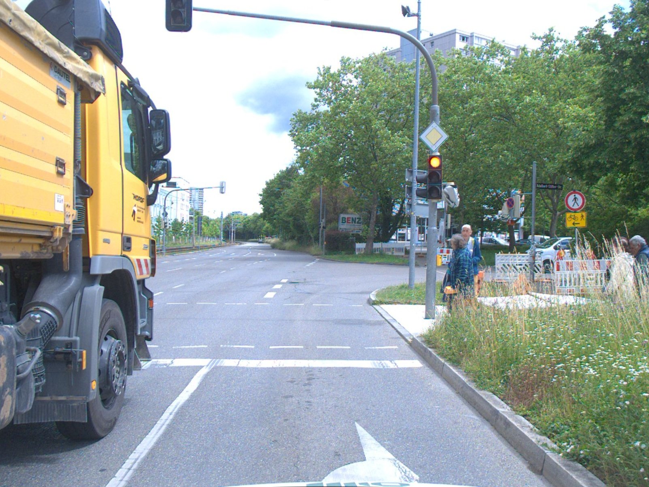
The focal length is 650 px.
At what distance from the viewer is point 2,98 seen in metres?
3.05

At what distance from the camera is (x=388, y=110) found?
48.3 metres

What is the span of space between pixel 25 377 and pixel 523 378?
4.22m

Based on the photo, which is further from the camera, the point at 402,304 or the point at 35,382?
the point at 402,304

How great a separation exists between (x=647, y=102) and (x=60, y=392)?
18.9 m

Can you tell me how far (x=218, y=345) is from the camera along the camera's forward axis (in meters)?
9.72

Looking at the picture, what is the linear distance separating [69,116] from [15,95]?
68 centimetres

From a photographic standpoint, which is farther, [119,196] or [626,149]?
[626,149]

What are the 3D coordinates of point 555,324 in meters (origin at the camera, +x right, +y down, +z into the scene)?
(2.53, 0.84, 7.16)

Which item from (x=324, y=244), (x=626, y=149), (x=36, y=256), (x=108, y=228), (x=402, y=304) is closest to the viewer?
(x=36, y=256)

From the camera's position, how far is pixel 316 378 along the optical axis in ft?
24.4

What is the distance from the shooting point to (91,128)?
4744mm

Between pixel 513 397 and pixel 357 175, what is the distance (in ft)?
153

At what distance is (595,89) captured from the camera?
20.4m

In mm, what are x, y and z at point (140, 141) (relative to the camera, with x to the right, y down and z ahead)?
(-1675, -890, 5966)

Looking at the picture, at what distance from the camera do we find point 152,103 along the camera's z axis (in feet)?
19.9

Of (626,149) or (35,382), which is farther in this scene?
(626,149)

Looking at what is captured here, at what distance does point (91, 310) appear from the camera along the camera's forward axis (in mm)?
4554

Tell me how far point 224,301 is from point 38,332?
1258 cm

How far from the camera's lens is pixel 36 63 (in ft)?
11.4

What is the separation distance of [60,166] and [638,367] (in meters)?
4.39

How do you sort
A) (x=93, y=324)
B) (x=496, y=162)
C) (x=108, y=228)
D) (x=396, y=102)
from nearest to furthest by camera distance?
(x=93, y=324) → (x=108, y=228) → (x=496, y=162) → (x=396, y=102)

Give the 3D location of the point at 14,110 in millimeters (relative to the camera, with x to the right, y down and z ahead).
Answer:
(-1494, -612, 3152)
